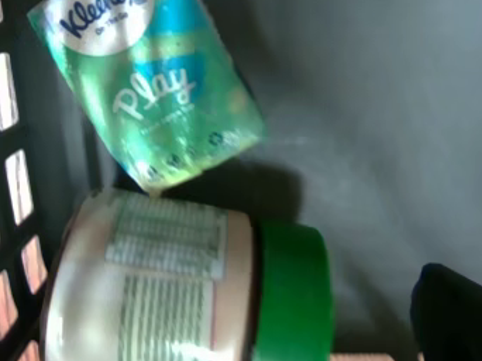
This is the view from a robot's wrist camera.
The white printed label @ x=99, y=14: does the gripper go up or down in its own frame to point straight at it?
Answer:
up
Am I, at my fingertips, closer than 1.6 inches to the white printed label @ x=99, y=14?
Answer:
nope
